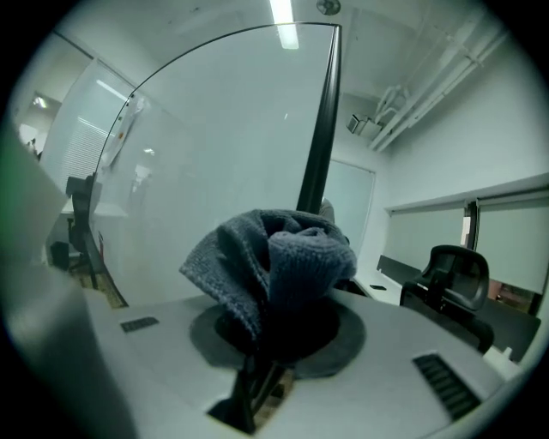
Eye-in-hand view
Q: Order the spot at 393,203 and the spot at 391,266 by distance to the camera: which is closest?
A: spot at 391,266
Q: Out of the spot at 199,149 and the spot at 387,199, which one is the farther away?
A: spot at 387,199
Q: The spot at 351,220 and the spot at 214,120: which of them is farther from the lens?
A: spot at 351,220
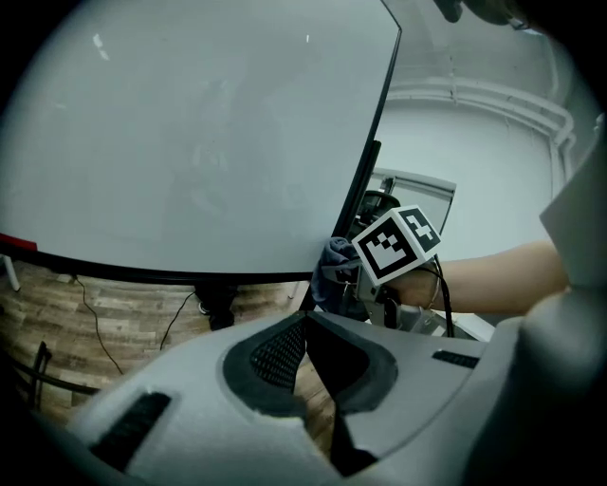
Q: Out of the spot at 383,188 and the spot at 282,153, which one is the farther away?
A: spot at 383,188
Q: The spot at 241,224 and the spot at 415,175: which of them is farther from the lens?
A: spot at 415,175
